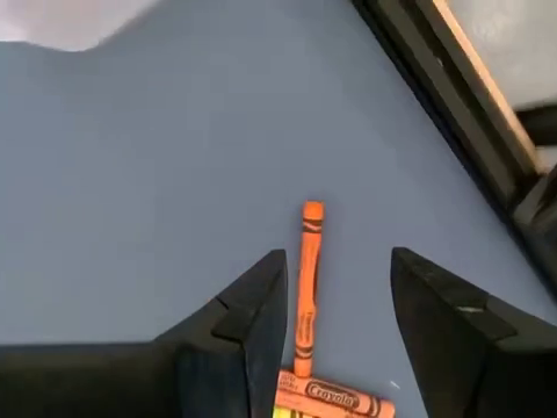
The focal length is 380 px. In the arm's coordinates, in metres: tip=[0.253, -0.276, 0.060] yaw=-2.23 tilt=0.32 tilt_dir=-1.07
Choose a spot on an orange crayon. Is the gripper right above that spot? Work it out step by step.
Orange crayon: at (306, 273)
Going straight down, the gripper lands at: (307, 236)
Gap right in the picture ≈ 0.000 m
Gap up in the picture ≈ -0.016 m
Picture right, in the arm's axes = (cos(yaw), sin(yaw)) = (cos(-2.23), sin(-2.23)) = (-0.612, -0.790)
Picture up, in the arm's axes = (-sin(yaw), cos(yaw)) = (0.790, -0.612)
Move = gap right × picture right + gap up × picture up = 0.000 × (-0.612, -0.790) + (-0.016) × (0.790, -0.612) = (-0.013, 0.010) m
New position = tip + move = (0.253, -0.276) + (-0.013, 0.010) = (0.240, -0.266) m
Distance to move = √((-0.013)² + 0.010²) = 0.016 m
Lined up (within 0.02 m)? 0.016 < 0.02, so yes
